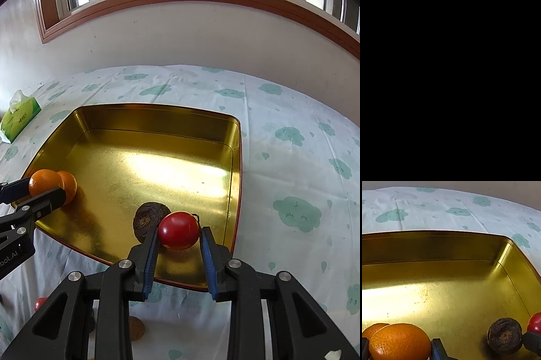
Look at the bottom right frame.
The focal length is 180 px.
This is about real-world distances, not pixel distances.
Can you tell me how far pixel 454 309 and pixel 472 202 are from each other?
0.352 meters

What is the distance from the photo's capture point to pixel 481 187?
62.7 cm

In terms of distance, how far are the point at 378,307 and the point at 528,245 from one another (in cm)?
33.8

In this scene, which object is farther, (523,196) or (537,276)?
(523,196)

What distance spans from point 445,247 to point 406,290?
78 millimetres

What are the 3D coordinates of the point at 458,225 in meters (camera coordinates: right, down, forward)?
(0.016, -0.090, 0.351)

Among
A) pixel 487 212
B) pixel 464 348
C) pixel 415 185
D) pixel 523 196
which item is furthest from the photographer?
pixel 523 196

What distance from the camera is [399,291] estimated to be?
0.660ft

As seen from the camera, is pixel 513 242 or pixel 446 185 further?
pixel 446 185

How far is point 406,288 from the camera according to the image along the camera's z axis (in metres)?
0.206

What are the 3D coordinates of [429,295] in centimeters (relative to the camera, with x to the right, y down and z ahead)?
(-2.6, 2.9, 20.8)

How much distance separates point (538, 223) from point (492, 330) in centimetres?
46.8

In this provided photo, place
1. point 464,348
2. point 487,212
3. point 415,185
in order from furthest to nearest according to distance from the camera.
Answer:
point 415,185 → point 487,212 → point 464,348

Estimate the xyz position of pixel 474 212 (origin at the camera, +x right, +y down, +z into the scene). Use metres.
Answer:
(0.062, -0.140, 0.420)

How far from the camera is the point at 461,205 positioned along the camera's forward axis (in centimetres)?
43.2

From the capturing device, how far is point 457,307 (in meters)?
0.207

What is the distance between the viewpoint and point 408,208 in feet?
1.179

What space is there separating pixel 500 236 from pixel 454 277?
0.092 metres

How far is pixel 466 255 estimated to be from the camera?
26.1 centimetres

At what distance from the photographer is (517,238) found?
381mm

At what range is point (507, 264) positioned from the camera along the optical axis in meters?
0.271

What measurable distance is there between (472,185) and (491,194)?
0.092 metres

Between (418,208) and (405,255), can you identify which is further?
(418,208)
